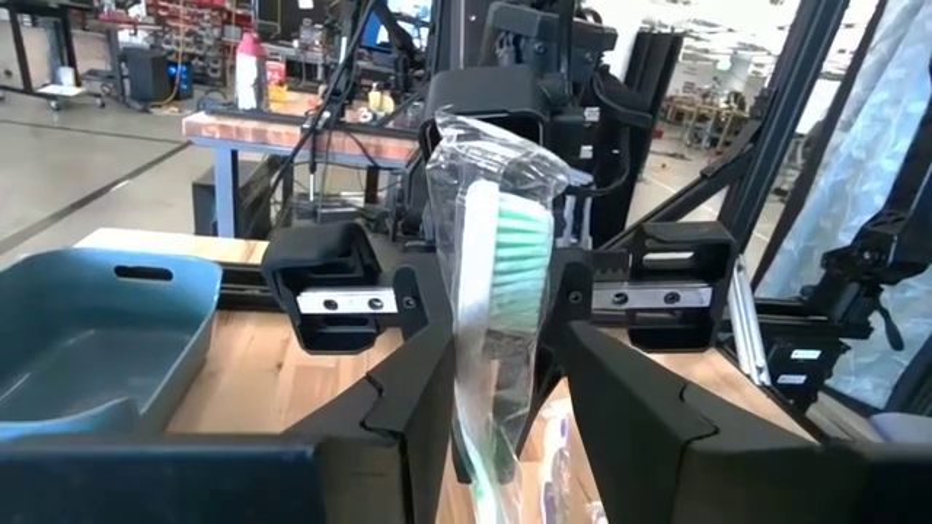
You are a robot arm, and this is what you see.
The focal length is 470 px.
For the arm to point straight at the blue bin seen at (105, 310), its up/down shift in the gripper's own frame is 12 centimeters down.
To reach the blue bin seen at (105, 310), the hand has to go left.
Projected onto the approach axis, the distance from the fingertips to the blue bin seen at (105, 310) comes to 27 centimeters.
